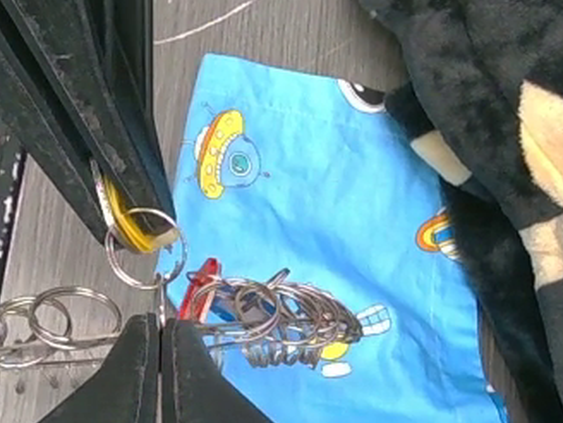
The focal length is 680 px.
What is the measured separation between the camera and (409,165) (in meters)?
0.427

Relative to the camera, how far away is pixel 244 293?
0.173 metres

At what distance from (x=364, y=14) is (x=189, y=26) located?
11.3 centimetres

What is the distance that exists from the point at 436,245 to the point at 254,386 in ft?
0.455

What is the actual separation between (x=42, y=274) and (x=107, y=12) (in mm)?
249

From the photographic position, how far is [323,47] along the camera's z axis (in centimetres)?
43.8

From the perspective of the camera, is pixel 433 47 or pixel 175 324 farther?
pixel 433 47

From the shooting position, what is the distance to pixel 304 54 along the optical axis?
0.434 meters

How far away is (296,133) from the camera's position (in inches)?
16.27

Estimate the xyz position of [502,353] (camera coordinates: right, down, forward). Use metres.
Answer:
(0.124, 0.081, 0.403)

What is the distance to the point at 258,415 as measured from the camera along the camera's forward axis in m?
0.091

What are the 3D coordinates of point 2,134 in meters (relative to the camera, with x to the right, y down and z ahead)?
(-0.162, -0.045, 0.377)

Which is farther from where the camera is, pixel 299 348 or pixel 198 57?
pixel 198 57

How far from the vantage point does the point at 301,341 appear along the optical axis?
0.177 meters

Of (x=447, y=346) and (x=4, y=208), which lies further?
(x=447, y=346)

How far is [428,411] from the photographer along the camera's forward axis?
14.03 inches

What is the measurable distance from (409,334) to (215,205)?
0.418 feet

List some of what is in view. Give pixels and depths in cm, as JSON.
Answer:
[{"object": "yellow-headed key", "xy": [126, 224], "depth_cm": 14.8}, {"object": "blue cloth", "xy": [318, 212], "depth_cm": 40.6}]
